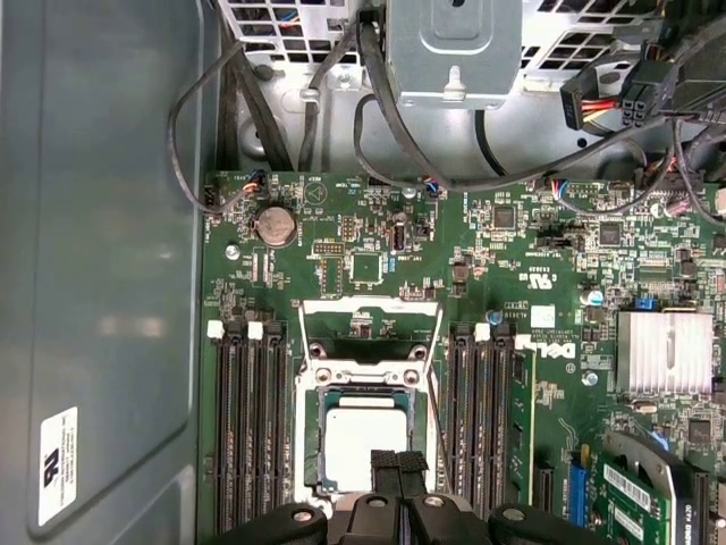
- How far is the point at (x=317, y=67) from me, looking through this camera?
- Approximately 25.4 cm.
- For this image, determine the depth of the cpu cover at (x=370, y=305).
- Looks like 24.1 cm.
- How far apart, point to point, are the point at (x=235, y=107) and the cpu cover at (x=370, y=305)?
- Approximately 13.8 cm.
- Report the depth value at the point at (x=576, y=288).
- Roughly 24.2 cm.
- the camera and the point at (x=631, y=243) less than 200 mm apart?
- No
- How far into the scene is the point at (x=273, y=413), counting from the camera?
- Looks like 24.0 cm.
